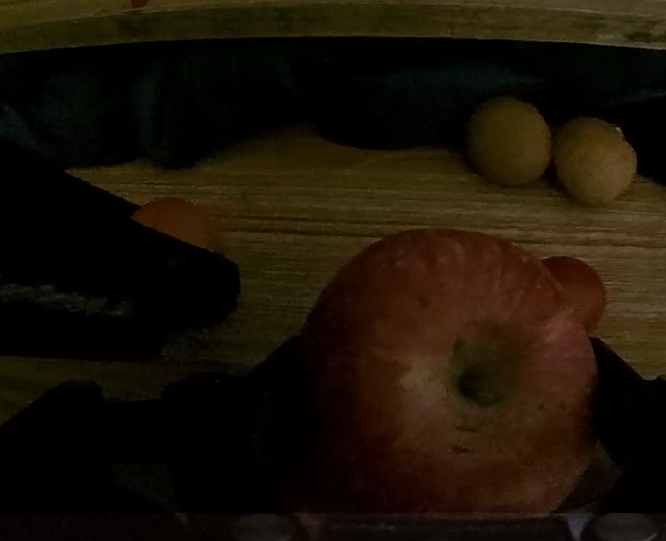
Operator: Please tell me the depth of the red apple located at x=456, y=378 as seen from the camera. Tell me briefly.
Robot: Somewhere near 10.5 centimeters.
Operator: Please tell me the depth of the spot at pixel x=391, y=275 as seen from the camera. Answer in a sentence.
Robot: That's 10.8 centimeters.
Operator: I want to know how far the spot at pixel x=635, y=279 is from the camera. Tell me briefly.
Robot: Approximately 16.8 centimeters.
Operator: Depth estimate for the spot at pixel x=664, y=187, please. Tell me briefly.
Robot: Around 18.4 centimeters.
